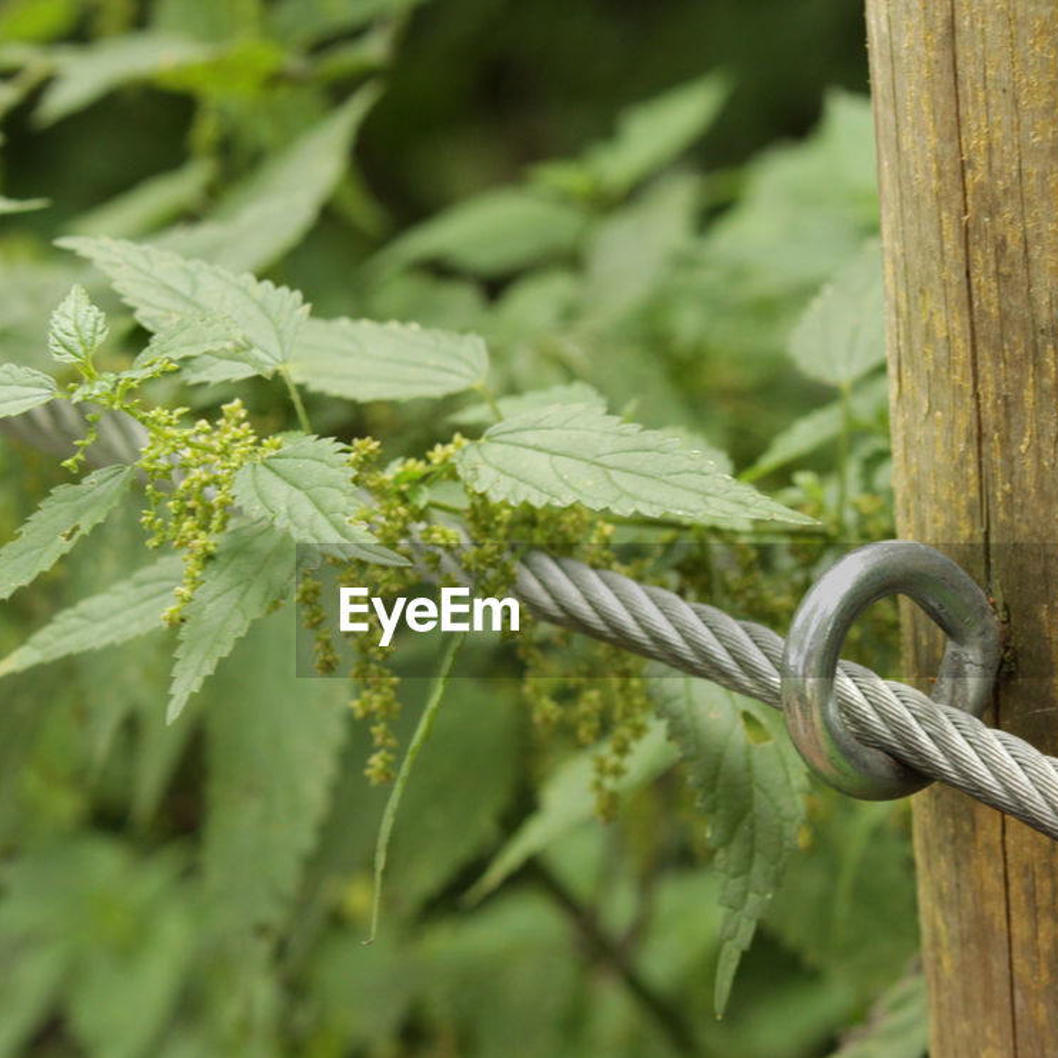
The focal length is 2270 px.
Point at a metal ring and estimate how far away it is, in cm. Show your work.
Location: (827, 645)
Opposite edges: (814, 769), (944, 556)
Size in the image = sqrt((944 - 814)^2 + (769 - 556)^2) = 250 px
Real size ≈ 5.7 cm
Depth = focal length * real size / size in the image = 2270 * 5.7 / 250 = 51.8 cm
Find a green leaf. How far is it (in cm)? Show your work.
Location: (608, 471)
Opposite edges: (468, 445), (812, 522)
Size in the image = sqrt((812 - 468)^2 + (522 - 445)^2) = 353 px
Real size ≈ 8.2 cm
Depth = focal length * real size / size in the image = 2270 * 8.2 / 353 = 52.7 cm
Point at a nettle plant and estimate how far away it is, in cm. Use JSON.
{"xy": [372, 502], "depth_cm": 56.3}
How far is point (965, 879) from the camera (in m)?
0.564
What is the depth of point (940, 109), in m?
0.532
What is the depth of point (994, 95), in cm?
52.0
